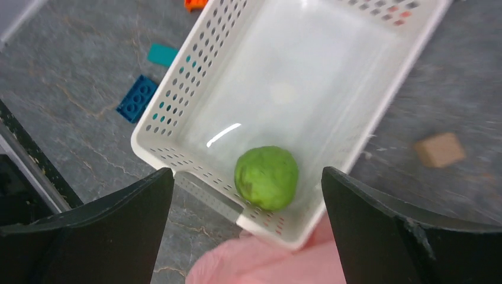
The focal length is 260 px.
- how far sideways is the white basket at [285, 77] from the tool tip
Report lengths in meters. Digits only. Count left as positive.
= -0.047
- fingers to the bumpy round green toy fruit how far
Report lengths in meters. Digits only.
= 0.115
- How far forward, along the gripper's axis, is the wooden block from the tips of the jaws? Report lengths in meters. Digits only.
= 0.086
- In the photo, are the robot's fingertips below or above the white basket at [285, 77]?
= below
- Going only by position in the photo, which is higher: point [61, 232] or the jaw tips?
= the jaw tips
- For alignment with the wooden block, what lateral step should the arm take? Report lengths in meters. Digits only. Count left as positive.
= -0.207
